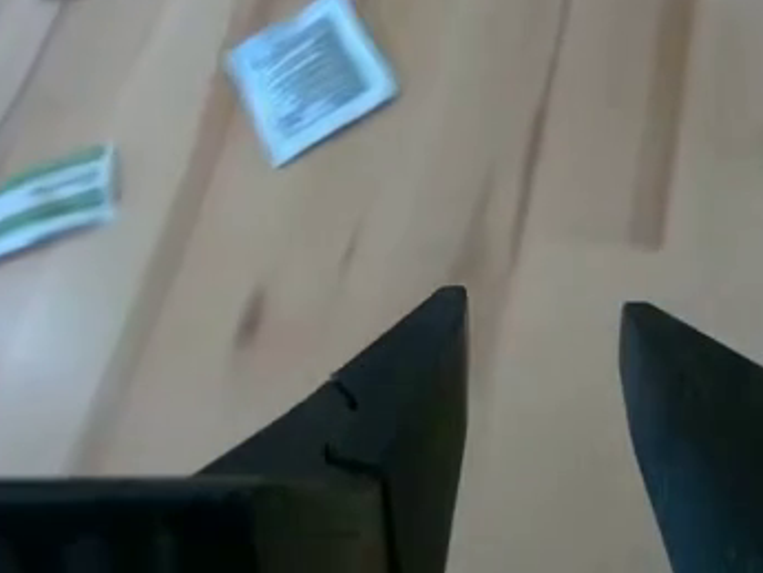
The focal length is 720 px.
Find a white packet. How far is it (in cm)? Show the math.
Position in the image: (312, 71)
Edge pixels: (250, 111), (370, 39)
Span in pixels = √((370 - 250)² + (111 - 39)²) = 140 px
Real span ≈ 5.3 cm
Distance from the camera = focal length · real span / span in pixels = 720 · 5.3 / 140 = 27.3 cm
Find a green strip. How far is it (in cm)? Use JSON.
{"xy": [12, 215], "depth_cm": 27.6}
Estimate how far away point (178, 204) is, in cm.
26.3
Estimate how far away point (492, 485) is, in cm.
20.0
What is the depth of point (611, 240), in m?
0.22
